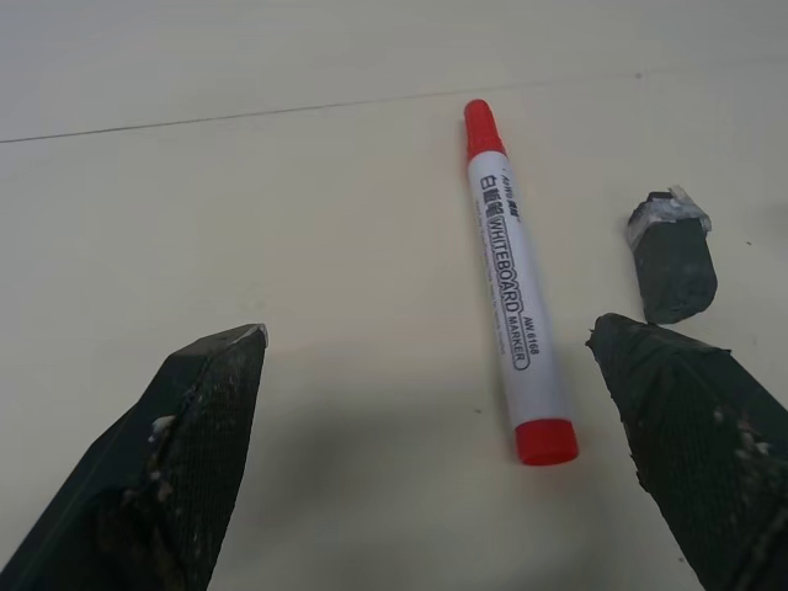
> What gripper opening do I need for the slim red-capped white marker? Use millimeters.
Probably around 14 millimeters.
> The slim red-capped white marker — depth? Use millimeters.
Somewhere near 114 millimeters.
